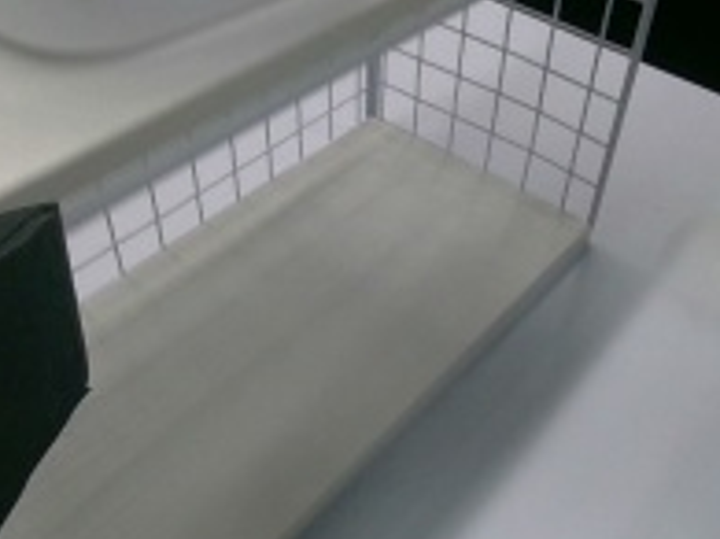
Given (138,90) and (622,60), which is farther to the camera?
(622,60)

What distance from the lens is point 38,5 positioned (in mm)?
157

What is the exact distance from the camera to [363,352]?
35.7cm

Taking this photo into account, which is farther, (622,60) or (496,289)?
(622,60)

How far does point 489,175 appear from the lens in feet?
1.486

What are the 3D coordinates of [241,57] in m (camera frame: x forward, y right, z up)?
(0.175, -0.026, 0.046)

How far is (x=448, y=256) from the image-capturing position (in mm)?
403

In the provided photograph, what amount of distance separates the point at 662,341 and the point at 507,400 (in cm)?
8.8

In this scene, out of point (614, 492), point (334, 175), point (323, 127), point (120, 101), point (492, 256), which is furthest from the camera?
point (323, 127)

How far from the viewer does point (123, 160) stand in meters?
0.157

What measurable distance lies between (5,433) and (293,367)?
0.269m

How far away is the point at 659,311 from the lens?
398 millimetres

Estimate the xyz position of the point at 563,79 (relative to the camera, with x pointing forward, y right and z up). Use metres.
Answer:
(0.553, 0.142, 0.133)

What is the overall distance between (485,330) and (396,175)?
121 millimetres

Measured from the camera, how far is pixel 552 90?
0.544 m

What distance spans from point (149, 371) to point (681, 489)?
0.229m

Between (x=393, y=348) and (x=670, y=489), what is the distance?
13.0 centimetres

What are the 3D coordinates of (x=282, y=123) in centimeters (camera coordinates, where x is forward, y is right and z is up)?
(50.7, -4.9, 9.2)

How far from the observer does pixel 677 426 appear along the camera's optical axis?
0.349m

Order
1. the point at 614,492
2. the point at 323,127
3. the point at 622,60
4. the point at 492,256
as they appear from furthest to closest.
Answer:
the point at 622,60 > the point at 323,127 > the point at 492,256 > the point at 614,492

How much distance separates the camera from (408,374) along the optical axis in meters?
0.348

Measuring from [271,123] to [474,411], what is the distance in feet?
0.794

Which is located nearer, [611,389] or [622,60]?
[611,389]
